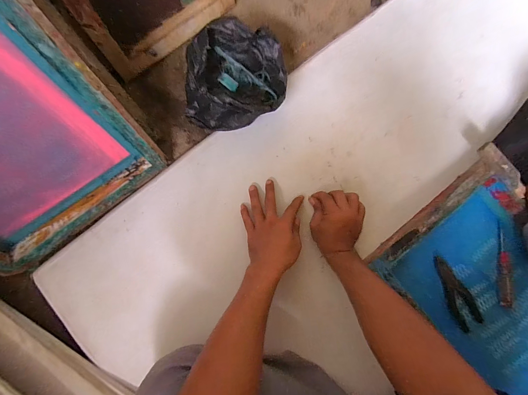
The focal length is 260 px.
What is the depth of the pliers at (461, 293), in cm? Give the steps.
Edge pixels: (433, 257), (469, 329)
Actual size parallel to the image plane ≈ 16.5 cm
Size in the image = √((469 - 433)² + (329 - 257)²) = 80 px
Depth = focal length × actual size / size in the image = 260 × 16.5 / 80 = 53.6 cm
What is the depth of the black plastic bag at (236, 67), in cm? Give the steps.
Edge pixels: (234, 16), (234, 130)
Actual size parallel to the image plane ≈ 21.6 cm
Size in the image = 130 - 16 = 114 px
Depth = focal length × actual size / size in the image = 260 × 21.6 / 114 = 49.3 cm
